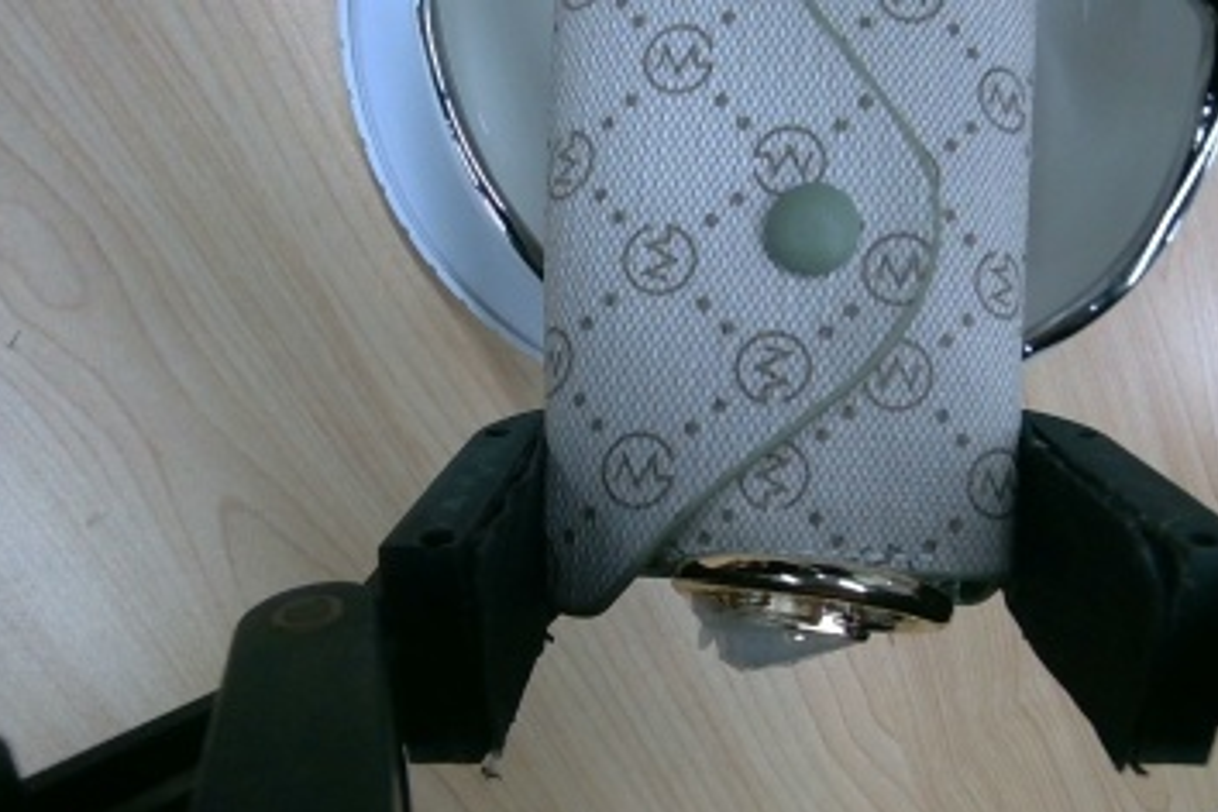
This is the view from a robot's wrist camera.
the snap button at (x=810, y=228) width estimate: 10 millimetres
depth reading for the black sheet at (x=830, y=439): no black sheet in view
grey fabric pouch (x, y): (x=782, y=311)
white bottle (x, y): not in frame
